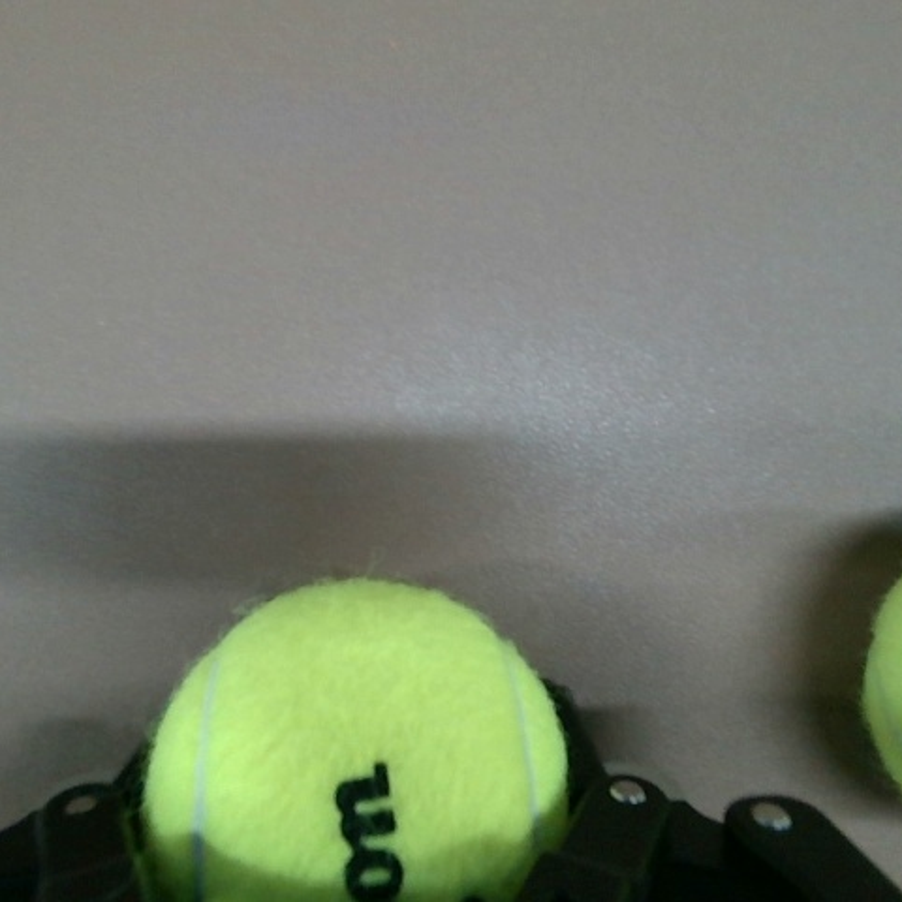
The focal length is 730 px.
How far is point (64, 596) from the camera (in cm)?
15.0
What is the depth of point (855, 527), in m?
0.154
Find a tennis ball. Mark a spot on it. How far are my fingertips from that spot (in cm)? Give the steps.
Where the fingertips would meet: at (375, 718), depth ≈ 16.4 cm
Tennis ball: at (363, 746), depth ≈ 9.9 cm
Forward = object depth - fingertip depth = 9.9 - 16.4 = -6.5 cm
Right of the fingertips ≈ 0.3 cm
Down from the fingertips ≈ -2.0 cm
Total distance = sqrt(forward^2 + right^2 + down^2) = sqrt((-6.5)^2 + 0.3^2 + (-2.0)^2) = 6.8 cm
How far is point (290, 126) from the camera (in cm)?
15.4
